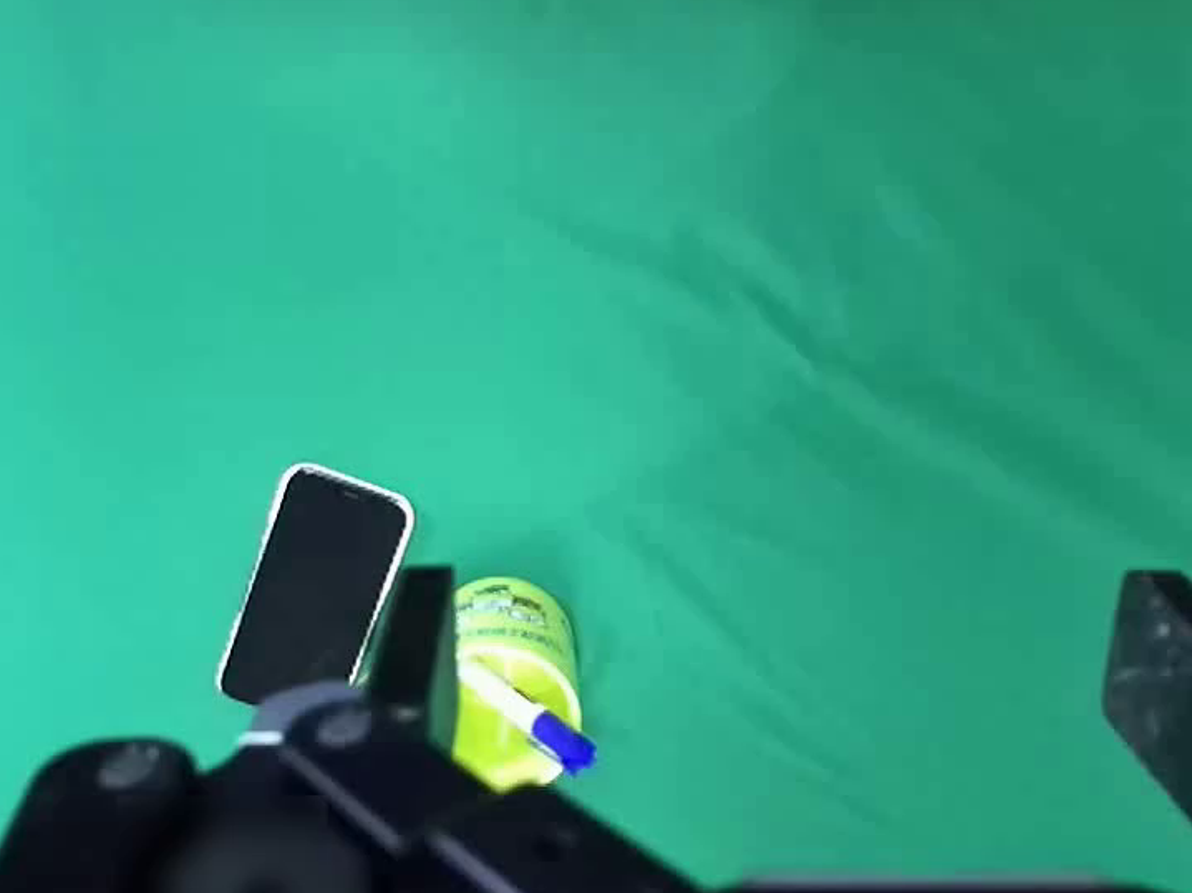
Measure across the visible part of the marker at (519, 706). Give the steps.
Real span ≈ 8.1 cm
Opposite edges: (471, 665), (590, 766)
Span in the image = √((590 - 471)² + (766 - 665)²) = 156 px
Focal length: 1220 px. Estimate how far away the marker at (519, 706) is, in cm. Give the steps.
Distance = focal length × real span / span in the image = 1220 × 8.1 / 156 = 63.3 cm
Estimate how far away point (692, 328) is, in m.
0.65
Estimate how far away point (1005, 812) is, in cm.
74.1
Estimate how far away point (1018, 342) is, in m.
0.66
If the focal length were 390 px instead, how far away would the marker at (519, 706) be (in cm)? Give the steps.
Distance = focal length × real span / span in the image = 390 × 8.1 / 156 = 20.2 cm
